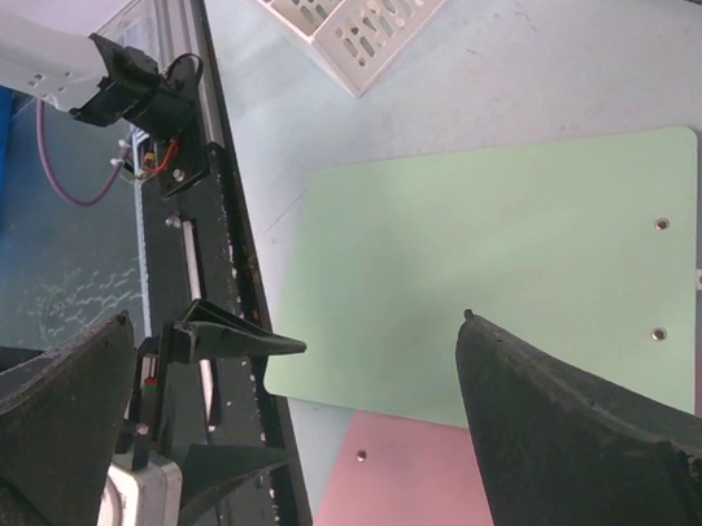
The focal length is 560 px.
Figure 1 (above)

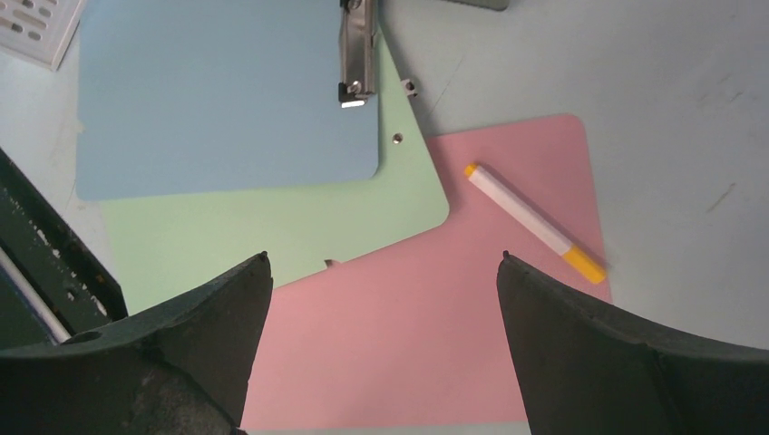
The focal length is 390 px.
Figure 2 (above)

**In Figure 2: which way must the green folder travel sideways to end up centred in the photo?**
right

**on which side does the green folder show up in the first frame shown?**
right

